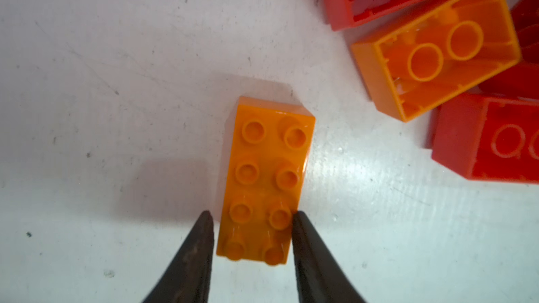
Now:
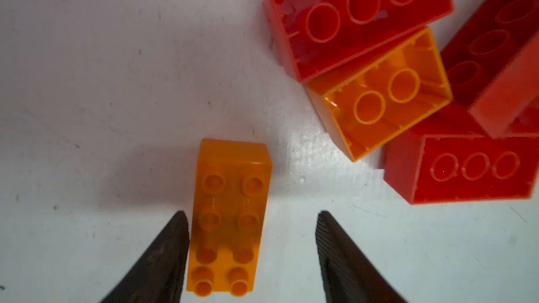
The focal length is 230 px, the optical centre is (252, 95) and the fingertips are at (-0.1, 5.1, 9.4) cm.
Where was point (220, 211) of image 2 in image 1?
[258, 163]
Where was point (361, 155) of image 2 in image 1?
[414, 115]
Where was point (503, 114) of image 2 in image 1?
out of view
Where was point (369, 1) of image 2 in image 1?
out of view
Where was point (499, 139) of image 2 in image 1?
out of view
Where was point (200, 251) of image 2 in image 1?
[235, 208]
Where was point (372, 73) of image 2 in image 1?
[430, 24]
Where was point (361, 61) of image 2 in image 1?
[419, 9]
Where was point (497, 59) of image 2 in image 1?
out of view
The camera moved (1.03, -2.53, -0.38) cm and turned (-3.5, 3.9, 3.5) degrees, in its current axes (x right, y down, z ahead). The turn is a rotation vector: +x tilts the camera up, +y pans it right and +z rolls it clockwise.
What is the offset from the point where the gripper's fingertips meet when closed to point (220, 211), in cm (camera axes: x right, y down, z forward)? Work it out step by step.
Same point in image 1: (258, 163)
Lens distortion: small
Corrected for the turn = (258, 163) rotated by (3.5, -3.9, -3.5) degrees = (246, 148)
Parallax in y = 148 - 211 = -63 px
Pixels from centre = 148 - 95 = 53 px
Depth = (focal length * move down - pixels from centre * move ahead) / parallax = (230 * (-2.53) - 53 * (-0.38)) / (-63) = (-581.9 - (-20.14)) / (-63) = -561.76 / (-63) = 8.9 cm
Right of the camera ≈ -1.3 cm
Down from the camera ≈ 4.2 cm
Offset = (right, down, depth) - fingertips = (-1.3, 4.2, 8.9) - (-0.1, 5.1, 9.4) = (-1.2, -0.9, -0.5) cm
Between the fingers? yes
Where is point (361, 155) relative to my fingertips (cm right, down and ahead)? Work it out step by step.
Same point in image 1: (414, 115)
Lens distortion: small
Corrected for the turn = (414, 115) rotated by (3.5, -3.9, -3.5) degrees = (392, 91)
Parallax in y = 91 - 155 = -64 px
Pixels from centre = 91 - 95 = -4 px
Depth = (focal length * move down - pixels from centre * move ahead) / parallax = (230 * (-2.53) - (-4) * (-0.38)) / (-64) = (-581.9 - 1.52) / (-64) = -583.42 / (-64) = 9.1 cm
Right of the camera ≈ 4.3 cm
Down from the camera ≈ 2.2 cm
Offset = (right, down, depth) - fingertips = (4.3, 2.2, 9.1) - (-0.1, 5.1, 9.4) = (4.4, -2.9, -0.3) cm
Between the fingers? no
